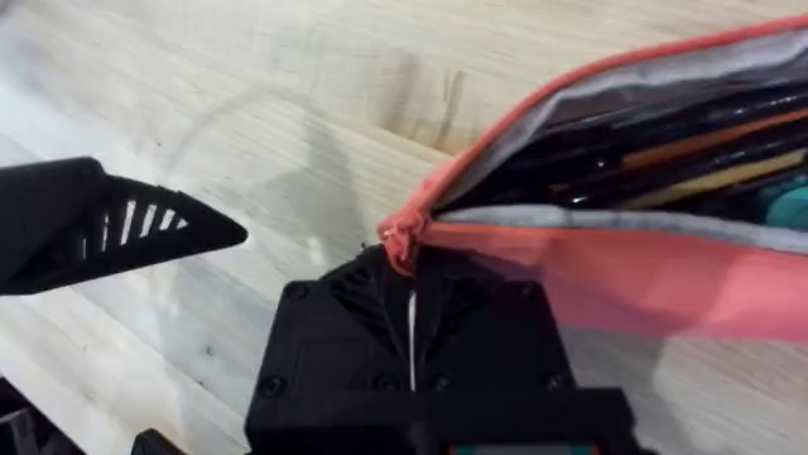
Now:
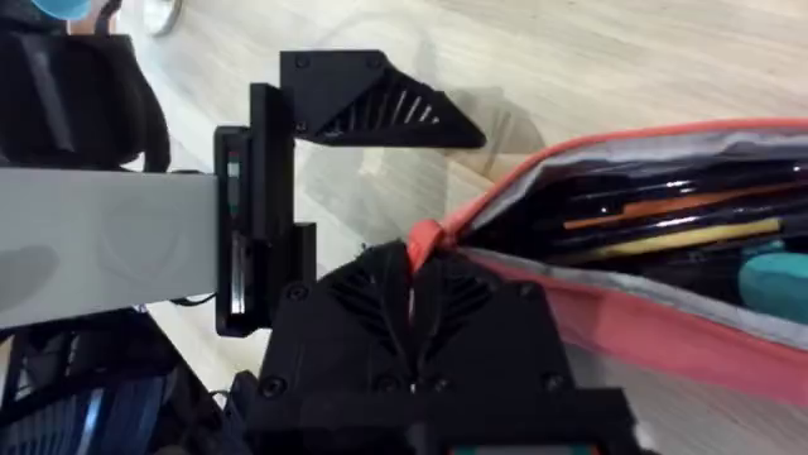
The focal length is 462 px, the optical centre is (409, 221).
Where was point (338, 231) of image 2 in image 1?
[261, 238]
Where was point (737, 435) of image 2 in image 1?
[763, 401]
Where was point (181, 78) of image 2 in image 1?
[25, 72]
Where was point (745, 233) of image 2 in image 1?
[770, 169]
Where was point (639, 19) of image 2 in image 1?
out of view
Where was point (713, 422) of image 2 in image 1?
[735, 392]
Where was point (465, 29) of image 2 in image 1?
out of view
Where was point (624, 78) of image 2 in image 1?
[593, 21]
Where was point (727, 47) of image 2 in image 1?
out of view
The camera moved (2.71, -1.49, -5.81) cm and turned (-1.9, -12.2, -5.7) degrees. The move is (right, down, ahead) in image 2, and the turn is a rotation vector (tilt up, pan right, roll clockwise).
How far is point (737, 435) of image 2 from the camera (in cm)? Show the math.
Match in image 1: (763, 401)
Lens distortion: small
Without the rotation = (763, 401) rotated by (1.9, 12.2, 5.7) degrees = (919, 467)
Shift in x = 919 − 737 = 182 px
Pixels from centre = 919 − 409 = 510 px
Depth = (focal length × move right − pixels from centre × move ahead) ÷ shift = (462 × 2.71 − 510 × (-5.81)) ÷ 182 = (1252.02 − (-2963.1)) ÷ 182 = 4215.12 ÷ 182 = 23.2 cm
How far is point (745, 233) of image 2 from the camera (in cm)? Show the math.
Match in image 1: (770, 169)
Lens distortion: small
Without the rotation = (770, 169) rotated by (1.9, 12.2, 5.7) degrees = (971, 190)
Shift in x = 971 − 745 = 226 px
Pixels from centre = 971 − 409 = 562 px
Depth = (focal length × move right − pixels from centre × move ahead) ÷ shift = (462 × 2.71 − 562 × (-5.81)) ÷ 226 = (1252.02 − (-3265.22)) ÷ 226 = 4517.24 ÷ 226 = 20.0 cm
